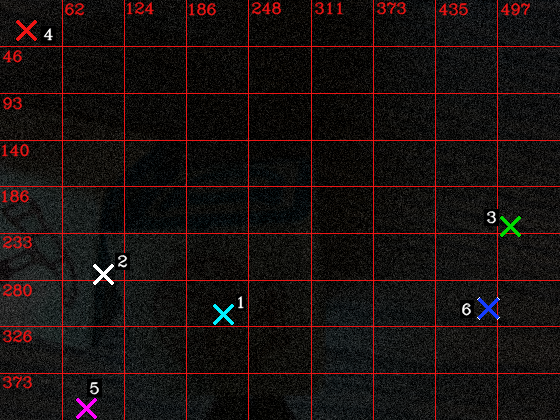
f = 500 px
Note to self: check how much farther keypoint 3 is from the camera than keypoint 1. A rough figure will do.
1 inch more distance.
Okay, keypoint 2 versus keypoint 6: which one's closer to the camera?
Going with keypoint 2.
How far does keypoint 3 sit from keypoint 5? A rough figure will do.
About 4 inches, straight-line.
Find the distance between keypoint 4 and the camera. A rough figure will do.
Roughly 3 inches from the viewpoint.
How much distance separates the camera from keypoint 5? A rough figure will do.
Keypoint 5 sits about 5 inches away.
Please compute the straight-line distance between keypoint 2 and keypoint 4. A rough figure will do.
Just about 2 inches.
